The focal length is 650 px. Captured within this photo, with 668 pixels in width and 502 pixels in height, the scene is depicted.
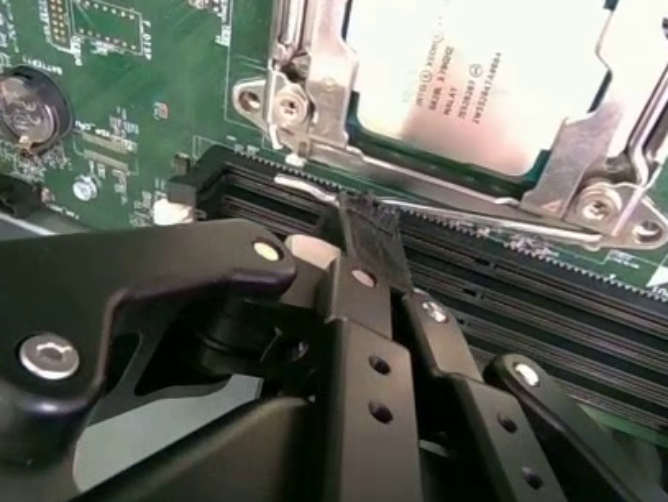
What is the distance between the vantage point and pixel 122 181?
0.620 ft

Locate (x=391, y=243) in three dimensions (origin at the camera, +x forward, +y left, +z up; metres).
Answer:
(0.149, -0.013, 0.002)

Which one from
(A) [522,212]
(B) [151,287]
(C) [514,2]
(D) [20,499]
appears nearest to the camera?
(D) [20,499]

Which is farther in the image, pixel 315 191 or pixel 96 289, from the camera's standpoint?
pixel 315 191

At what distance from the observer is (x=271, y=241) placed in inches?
4.72

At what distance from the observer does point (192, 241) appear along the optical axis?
10.7cm

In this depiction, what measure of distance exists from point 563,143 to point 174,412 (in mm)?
118

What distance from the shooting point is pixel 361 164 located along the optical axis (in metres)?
0.150

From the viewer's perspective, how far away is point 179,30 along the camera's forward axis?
15.3 centimetres

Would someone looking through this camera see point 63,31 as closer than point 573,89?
No

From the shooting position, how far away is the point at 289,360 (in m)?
0.114

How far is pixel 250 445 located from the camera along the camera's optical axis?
7.9 cm

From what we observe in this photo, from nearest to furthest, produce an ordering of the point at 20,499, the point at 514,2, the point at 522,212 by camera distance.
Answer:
the point at 20,499
the point at 514,2
the point at 522,212

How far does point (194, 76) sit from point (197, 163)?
0.83 inches

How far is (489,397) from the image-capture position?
10.3cm

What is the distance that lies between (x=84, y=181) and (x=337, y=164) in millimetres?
85

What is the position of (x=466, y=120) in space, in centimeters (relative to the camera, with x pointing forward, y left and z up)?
(13.3, -2.7, 2.6)

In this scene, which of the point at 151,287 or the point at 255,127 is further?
the point at 255,127

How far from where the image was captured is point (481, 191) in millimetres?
144

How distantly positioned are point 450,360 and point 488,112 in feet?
0.164

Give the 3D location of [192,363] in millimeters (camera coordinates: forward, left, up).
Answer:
(110, 24, -19)

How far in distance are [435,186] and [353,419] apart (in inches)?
3.13

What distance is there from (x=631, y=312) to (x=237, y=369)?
0.093 m
